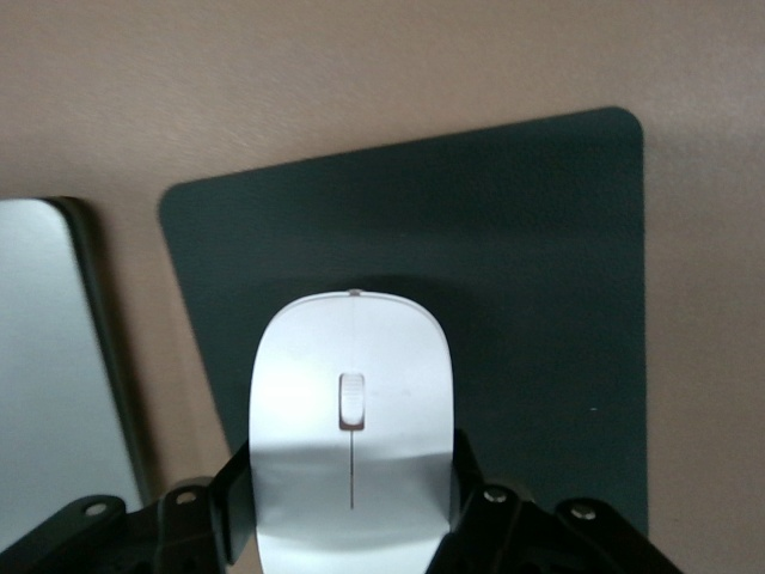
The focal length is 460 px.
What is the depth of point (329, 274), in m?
0.163
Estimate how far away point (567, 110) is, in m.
0.147
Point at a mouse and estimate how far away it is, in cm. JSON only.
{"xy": [352, 397], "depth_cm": 12.5}
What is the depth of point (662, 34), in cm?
14.0
